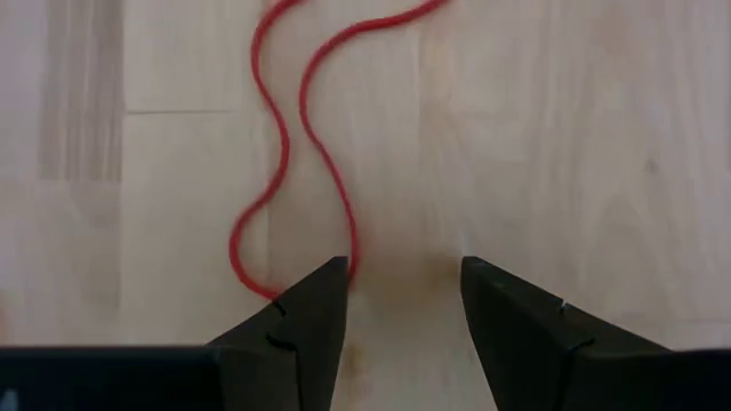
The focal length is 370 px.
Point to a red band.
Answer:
(286,148)

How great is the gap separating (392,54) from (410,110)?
0.060 feet

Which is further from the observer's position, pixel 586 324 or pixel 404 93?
pixel 404 93

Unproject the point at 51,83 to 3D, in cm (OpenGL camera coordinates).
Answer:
(-10.2, 4.0, -11.8)

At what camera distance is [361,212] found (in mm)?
112

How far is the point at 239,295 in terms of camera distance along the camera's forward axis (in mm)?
113

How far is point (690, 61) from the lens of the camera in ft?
0.361

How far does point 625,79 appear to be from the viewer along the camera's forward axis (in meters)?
0.111

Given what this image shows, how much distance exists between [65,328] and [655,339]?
0.179m

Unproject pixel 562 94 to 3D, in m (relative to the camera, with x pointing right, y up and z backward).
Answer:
(0.059, 0.035, -0.111)

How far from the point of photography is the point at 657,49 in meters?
0.111

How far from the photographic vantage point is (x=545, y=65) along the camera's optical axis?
11.2 centimetres

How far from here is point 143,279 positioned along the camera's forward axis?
11.4 centimetres

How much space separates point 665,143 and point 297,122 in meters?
0.111

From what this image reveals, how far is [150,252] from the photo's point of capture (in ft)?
0.376

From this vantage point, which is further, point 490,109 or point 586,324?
point 490,109

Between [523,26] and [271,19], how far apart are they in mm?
78
